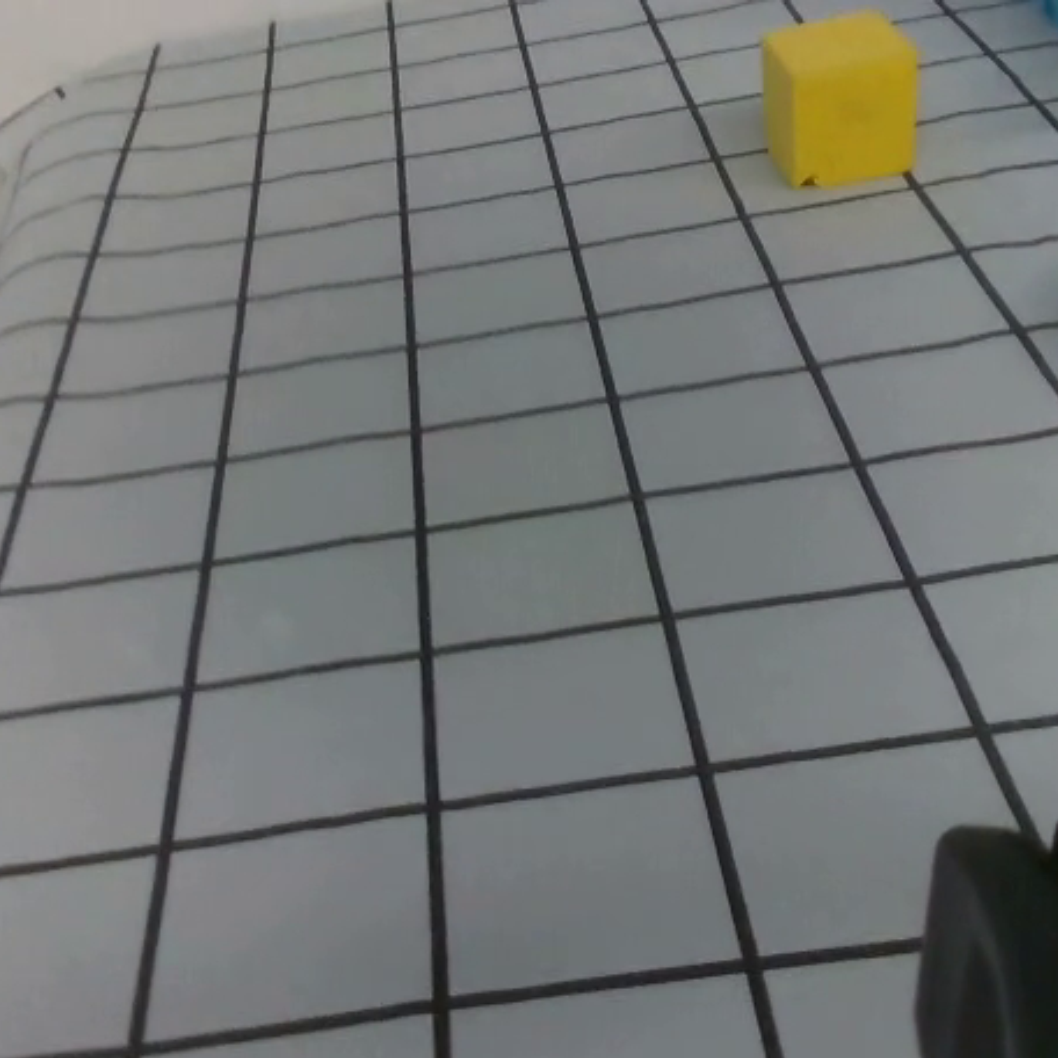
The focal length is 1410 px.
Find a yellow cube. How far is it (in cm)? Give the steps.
Pixel: (838, 93)
Endpoints: (763, 101), (916, 96)
Span in pixels = √((916 - 763)² + (101 - 96)²) = 153 px
True span ≈ 5.1 cm
Distance from the camera = focal length × true span / span in pixels = 1410 × 5.1 / 153 = 47.0 cm
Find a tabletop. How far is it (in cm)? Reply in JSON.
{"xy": [448, 583], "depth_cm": 33.6}
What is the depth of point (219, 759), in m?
0.297
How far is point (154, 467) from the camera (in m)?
0.393
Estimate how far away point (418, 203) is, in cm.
51.1
